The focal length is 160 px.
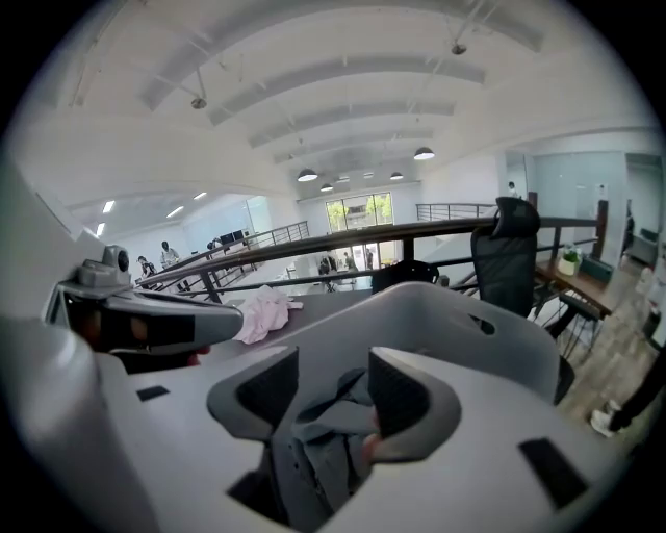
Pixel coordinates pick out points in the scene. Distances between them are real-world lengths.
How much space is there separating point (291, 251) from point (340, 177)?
6092 millimetres

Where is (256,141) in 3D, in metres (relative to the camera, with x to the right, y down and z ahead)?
(-2.098, -3.404, 3.258)

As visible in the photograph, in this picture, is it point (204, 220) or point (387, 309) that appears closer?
point (387, 309)

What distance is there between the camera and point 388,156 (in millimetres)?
5001

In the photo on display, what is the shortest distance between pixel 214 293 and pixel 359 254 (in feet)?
22.81

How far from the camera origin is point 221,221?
4.95 m

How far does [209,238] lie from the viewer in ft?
16.60

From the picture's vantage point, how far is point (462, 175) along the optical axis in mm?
3222

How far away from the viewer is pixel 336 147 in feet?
13.73

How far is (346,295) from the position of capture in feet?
2.40

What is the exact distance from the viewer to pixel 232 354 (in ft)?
1.49

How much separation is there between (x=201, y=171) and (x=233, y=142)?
1.36m

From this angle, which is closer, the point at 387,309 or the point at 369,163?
the point at 387,309

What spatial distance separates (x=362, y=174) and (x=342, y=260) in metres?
4.17

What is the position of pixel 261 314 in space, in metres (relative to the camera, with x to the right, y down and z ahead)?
(-0.280, 0.179, 0.555)

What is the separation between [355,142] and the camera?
4.07m

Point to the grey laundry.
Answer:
(333, 416)

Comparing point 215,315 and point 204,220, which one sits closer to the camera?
point 215,315
